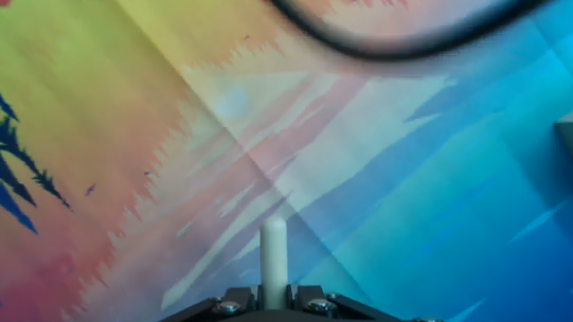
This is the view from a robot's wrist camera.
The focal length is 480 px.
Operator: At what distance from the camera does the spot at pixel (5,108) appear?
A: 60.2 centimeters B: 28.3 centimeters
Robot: B
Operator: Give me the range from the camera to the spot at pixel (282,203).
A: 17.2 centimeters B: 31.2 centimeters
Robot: B
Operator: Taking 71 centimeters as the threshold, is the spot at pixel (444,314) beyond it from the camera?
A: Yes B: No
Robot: B
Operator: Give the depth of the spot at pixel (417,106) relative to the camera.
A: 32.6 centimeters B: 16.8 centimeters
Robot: A
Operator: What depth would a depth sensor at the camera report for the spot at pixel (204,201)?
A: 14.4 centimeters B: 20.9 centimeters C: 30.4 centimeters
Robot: C
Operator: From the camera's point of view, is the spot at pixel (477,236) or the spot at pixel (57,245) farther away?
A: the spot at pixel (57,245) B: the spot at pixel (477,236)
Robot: B
